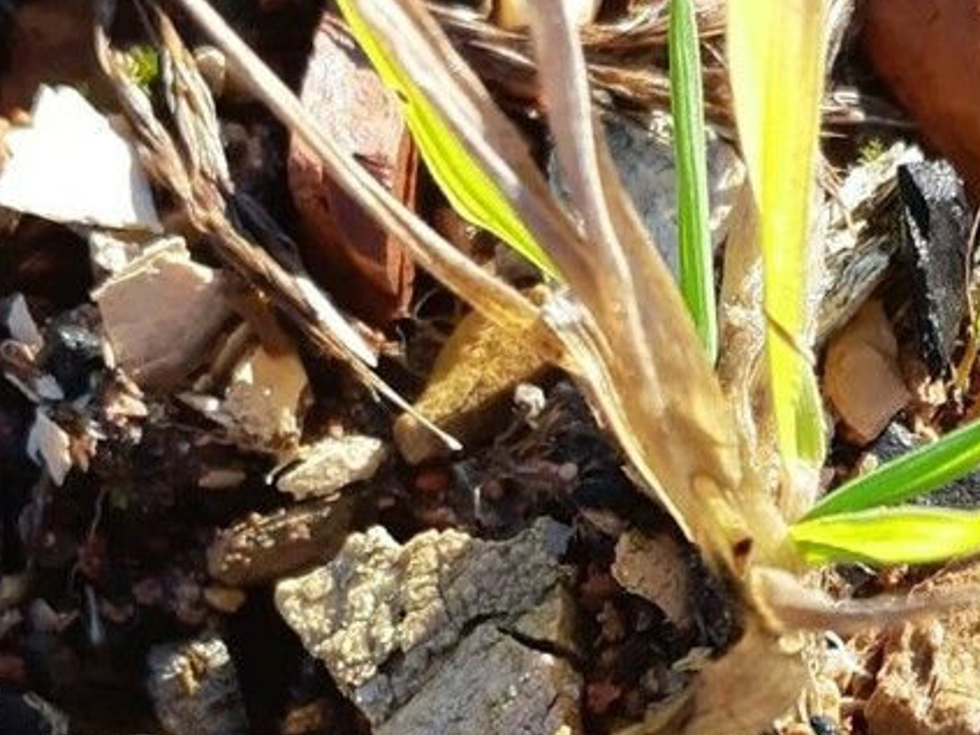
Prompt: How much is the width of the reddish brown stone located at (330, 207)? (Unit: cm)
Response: 0.8 centimeters.

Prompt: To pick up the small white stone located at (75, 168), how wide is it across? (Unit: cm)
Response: 0.8 centimeters.

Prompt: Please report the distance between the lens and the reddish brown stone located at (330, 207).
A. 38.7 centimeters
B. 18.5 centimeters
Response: B

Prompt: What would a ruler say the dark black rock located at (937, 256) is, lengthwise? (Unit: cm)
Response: 1.4 centimeters.

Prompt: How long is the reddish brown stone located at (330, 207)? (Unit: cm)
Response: 2.0 centimeters.

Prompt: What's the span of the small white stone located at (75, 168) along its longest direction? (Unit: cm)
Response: 1.1 centimeters.

